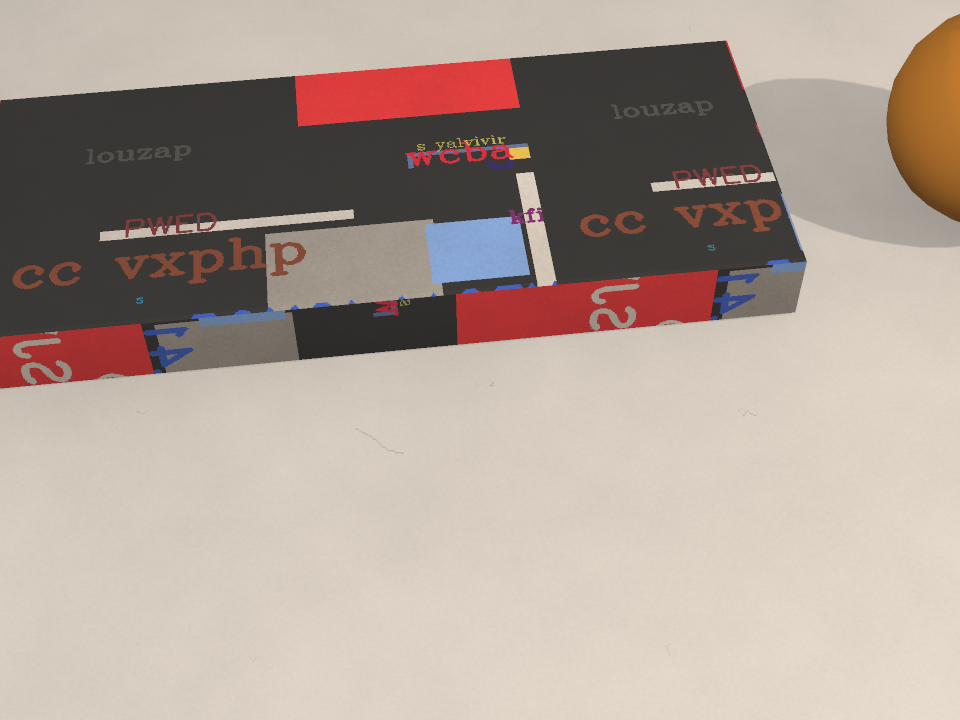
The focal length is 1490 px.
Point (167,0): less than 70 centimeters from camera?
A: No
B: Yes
B: Yes
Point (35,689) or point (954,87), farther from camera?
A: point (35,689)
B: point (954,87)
B: point (954,87)
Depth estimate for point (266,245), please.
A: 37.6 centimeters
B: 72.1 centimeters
A: 37.6 centimeters
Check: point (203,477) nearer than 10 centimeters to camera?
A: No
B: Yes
A: No
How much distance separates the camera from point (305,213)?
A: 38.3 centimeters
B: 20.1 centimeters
A: 38.3 centimeters
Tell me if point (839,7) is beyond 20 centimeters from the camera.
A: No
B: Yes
B: Yes
